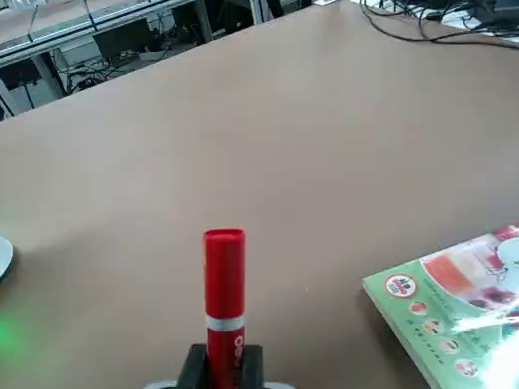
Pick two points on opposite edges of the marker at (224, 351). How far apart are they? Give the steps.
Actual size ≈ 1.3 cm
Endpoints: (208, 351), (242, 351)
Size in pixels = 242 - 208 = 34 px
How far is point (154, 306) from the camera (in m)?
0.435
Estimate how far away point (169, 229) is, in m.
0.527
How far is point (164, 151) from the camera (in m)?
0.691
